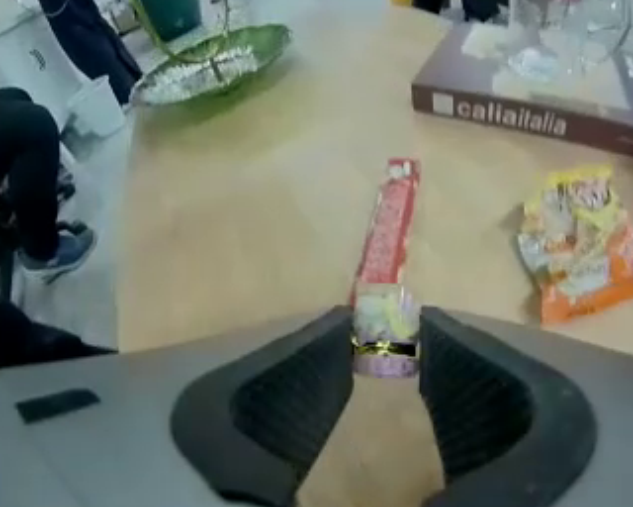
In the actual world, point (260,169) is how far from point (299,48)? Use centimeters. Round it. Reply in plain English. Approximately 26 cm.
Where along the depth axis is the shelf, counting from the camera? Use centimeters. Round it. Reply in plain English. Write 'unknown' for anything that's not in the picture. unknown
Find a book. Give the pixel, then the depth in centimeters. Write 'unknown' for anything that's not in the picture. (550,111), 17 cm
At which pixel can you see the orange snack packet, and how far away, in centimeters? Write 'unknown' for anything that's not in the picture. (590,242), 12 cm
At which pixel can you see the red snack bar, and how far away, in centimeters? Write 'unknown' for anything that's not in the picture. (386,226), 19 cm
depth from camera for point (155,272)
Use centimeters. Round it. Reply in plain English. 24 cm.
